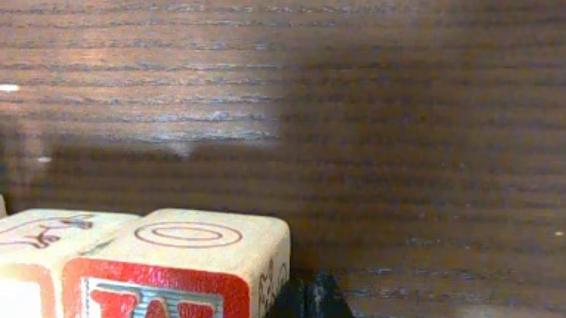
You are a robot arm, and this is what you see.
camera depth of the point at column 383, row 64 (inches) = 3.5
camera depth of the point at column 433, row 108 (inches) = 3.5
camera depth of the point at column 482, row 283 (inches) = 3.6
camera depth of the point at column 216, row 271 (inches) = 2.9
camera depth of the point at column 209, row 102 (inches) = 3.9
camera depth of the point at column 371, row 266 (inches) = 3.8
